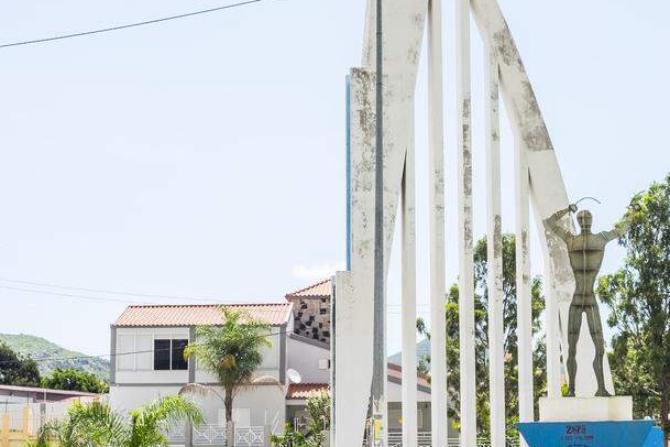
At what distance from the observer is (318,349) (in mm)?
65278

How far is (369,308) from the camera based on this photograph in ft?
92.8

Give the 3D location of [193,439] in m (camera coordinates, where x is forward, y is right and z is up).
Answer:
(54.37, -6.13, -9.37)

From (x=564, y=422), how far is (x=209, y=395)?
37.1 m

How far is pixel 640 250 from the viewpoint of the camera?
139 ft

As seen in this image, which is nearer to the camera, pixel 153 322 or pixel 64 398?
pixel 153 322

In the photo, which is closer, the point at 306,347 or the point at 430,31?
the point at 430,31

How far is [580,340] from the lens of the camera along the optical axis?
2627 centimetres

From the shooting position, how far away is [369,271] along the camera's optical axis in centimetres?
2810

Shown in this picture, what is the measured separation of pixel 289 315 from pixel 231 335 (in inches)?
294

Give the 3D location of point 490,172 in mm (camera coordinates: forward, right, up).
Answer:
(29791, 3768, 1241)

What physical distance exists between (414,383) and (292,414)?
32.8 metres

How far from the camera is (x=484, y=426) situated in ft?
160

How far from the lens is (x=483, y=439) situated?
4838cm

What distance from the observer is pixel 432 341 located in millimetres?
28271

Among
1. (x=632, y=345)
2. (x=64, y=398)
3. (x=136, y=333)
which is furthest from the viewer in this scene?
(x=64, y=398)

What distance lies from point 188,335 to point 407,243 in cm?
3538

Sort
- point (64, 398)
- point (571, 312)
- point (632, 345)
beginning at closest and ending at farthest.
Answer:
point (571, 312)
point (632, 345)
point (64, 398)

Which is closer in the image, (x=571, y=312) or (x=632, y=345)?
(x=571, y=312)

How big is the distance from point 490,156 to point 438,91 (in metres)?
2.11

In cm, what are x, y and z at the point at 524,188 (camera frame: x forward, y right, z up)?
(3177, 490, 90)

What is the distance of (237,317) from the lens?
57.9 meters

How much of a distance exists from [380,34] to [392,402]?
151ft
